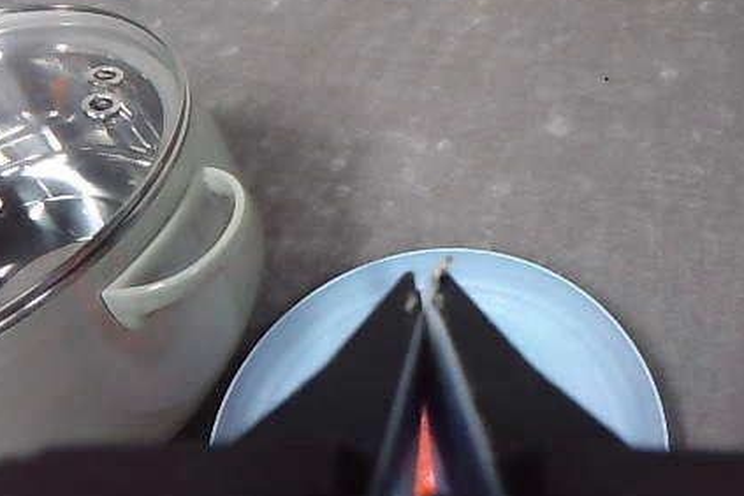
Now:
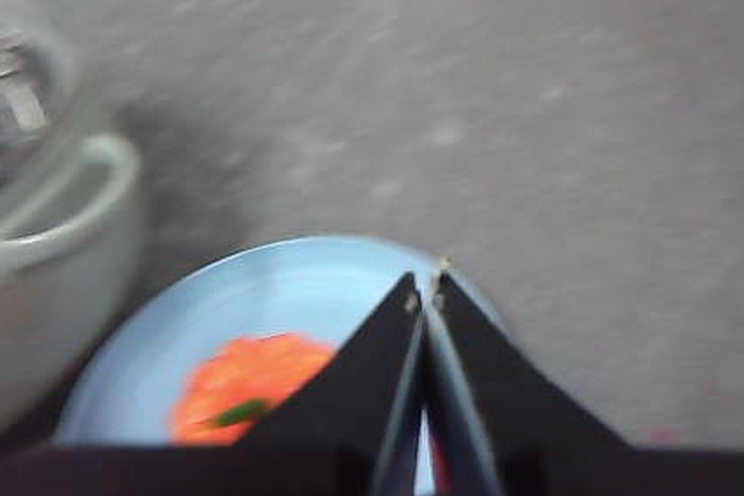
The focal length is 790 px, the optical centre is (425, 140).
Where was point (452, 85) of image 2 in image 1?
[559, 70]
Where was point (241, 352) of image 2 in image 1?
hidden
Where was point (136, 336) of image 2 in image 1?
[262, 360]
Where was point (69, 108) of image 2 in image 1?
[177, 138]
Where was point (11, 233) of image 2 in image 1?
[140, 274]
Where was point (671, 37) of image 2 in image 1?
out of view
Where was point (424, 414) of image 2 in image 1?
on the gripper
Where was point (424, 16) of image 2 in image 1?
out of view
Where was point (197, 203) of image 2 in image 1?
[308, 212]
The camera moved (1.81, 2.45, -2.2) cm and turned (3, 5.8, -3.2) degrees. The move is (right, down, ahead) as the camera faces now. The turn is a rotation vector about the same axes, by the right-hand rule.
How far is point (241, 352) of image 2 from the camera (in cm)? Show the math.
Match in image 1: hidden, so can't triangulate
Depth ≈ 33.9 cm
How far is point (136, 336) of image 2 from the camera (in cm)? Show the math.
Match in image 1: (262, 360)
Lens distortion: small
Without the rotation = (262, 360) rotated by (-3, -5.8, 3.2) degrees = (159, 400)
Parallax in y = 400 - 336 = 64 px
Pixels from centre = 400 - 140 = 260 px
Depth = (focal length · move down - pixels from centre · move ahead) / parallax = (790 · 2.45 - 260 · (-2.2)) / 64 = (1935.5 - (-572)) / 64 = 2507.5 / 64 = 39.2 cm
